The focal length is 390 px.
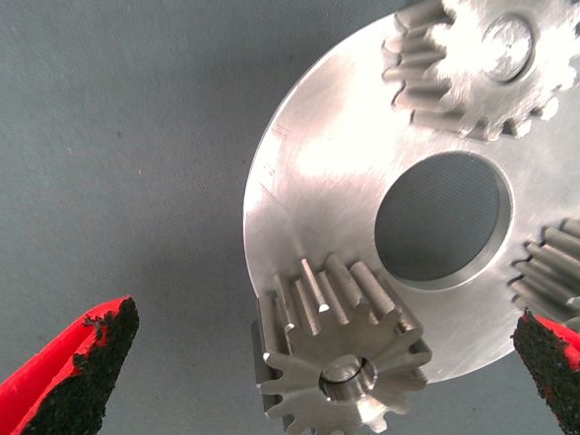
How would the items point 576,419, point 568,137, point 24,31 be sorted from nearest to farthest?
1. point 576,419
2. point 24,31
3. point 568,137

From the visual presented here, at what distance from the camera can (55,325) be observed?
0.132 m

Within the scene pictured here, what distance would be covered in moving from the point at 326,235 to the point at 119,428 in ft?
0.374

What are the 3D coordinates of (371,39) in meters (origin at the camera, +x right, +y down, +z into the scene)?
(0.024, -0.051, 0.112)

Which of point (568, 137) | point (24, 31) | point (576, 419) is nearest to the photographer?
point (576, 419)

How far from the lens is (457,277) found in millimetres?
147

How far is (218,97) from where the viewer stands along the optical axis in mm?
117

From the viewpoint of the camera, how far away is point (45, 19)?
0.344 feet

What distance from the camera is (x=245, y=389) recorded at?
0.500 ft

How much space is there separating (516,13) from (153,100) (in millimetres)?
98

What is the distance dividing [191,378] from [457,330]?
10.6cm

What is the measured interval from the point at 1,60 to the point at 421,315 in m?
0.158

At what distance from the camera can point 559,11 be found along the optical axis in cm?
9.3

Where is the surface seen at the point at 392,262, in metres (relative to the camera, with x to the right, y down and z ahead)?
(0.038, 0.017, 0.144)

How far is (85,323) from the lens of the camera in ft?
0.262

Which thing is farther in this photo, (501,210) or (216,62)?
(501,210)

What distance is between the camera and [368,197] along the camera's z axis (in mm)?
127

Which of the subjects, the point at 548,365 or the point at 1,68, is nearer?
the point at 548,365

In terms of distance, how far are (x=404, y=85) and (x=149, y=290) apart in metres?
0.107

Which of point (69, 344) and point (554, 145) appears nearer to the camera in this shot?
point (69, 344)

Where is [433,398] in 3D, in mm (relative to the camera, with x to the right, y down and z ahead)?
(65, 81, 170)

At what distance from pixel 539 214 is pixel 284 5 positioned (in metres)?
0.114

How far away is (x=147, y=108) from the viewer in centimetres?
11.5
